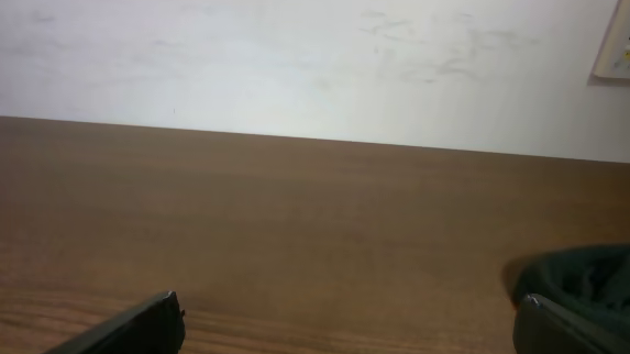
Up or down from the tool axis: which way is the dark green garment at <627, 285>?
Down.

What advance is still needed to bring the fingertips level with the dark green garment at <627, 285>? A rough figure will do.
0.16m.

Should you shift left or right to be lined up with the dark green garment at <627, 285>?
Right.

